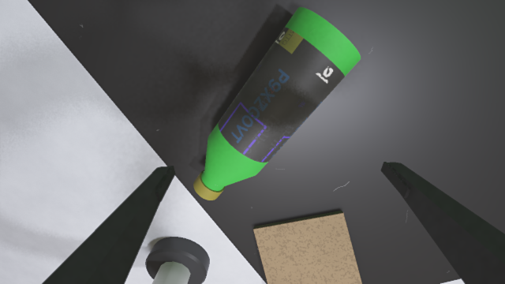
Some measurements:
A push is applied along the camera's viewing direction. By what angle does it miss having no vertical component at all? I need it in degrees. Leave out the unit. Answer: 65
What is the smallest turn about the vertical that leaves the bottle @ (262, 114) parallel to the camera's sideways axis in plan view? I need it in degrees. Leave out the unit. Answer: 54
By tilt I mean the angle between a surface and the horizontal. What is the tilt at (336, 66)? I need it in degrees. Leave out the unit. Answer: 27
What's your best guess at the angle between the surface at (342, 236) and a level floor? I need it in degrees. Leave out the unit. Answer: 22
